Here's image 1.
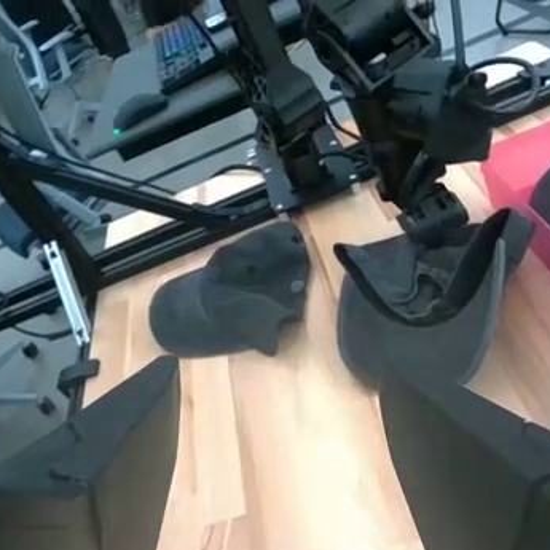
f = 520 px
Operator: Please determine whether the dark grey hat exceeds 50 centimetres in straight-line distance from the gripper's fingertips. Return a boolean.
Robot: False
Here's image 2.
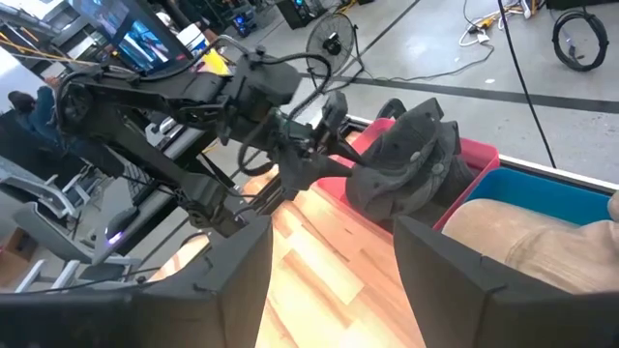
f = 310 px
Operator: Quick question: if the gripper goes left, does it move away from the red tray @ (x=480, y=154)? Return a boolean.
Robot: True
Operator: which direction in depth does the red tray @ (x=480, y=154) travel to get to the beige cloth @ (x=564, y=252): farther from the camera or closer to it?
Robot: closer
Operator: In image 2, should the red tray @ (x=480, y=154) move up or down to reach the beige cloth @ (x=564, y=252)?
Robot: down
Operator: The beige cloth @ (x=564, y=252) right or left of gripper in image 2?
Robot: right
